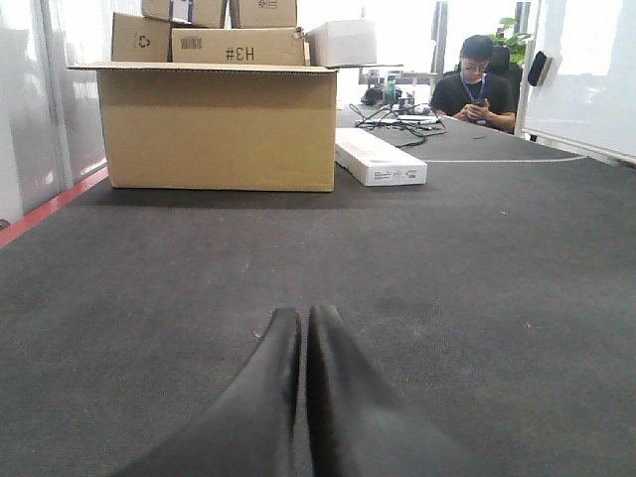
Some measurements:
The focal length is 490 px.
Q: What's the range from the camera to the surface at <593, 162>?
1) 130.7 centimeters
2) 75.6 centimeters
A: 1)
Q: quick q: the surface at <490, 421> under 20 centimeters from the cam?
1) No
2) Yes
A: 1)
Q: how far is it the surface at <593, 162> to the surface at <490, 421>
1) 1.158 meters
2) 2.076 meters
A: 1)
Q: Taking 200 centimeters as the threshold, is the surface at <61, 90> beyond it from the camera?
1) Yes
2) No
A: 2)
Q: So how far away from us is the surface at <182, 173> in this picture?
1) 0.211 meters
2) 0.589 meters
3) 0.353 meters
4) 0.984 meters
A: 4)
